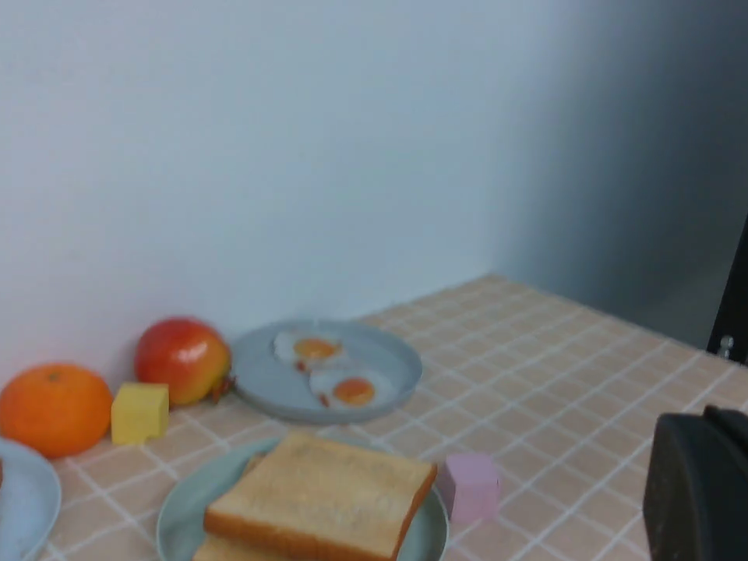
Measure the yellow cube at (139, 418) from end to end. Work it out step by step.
Real span ~ 4.6 cm
Endpoints: (139, 383), (139, 443)
Span in the image = 443 - 383 = 60 px
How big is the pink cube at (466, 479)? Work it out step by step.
Real span ~ 4.7 cm
Endpoints: (461, 453), (475, 519)
Span in the image = sqrt((475 - 461)**2 + (519 - 453)**2) = 67 px
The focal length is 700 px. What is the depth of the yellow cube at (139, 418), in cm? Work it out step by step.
Depth = focal length * real span / span in the image = 700 * 4.6 / 60 = 53.7 cm
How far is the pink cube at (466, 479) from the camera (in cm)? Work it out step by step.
Depth = focal length * real span / span in the image = 700 * 4.7 / 67 = 49.1 cm
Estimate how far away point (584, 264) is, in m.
1.27
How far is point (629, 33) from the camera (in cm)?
110.4
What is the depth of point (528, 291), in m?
1.00
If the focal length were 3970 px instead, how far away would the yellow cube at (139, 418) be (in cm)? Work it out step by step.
Depth = focal length * real span / span in the image = 3970 * 4.6 / 60 = 304.4 cm
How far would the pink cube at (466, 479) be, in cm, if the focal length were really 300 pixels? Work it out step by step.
Depth = focal length * real span / span in the image = 300 * 4.7 / 67 = 21.0 cm
